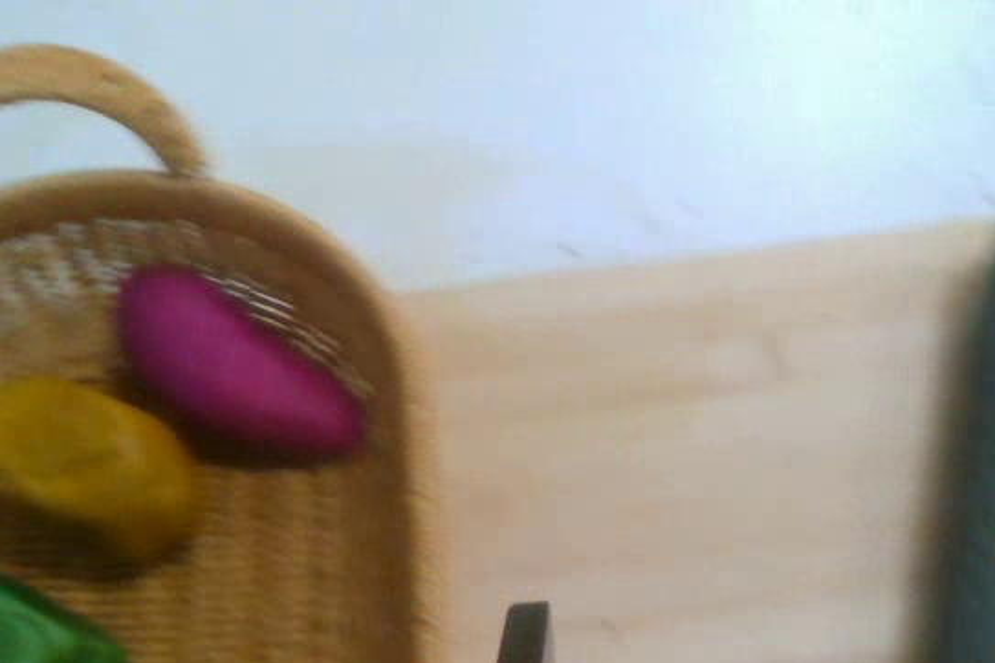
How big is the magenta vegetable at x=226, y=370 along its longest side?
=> About 0.103 m.
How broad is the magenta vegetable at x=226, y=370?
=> About 0.044 m.
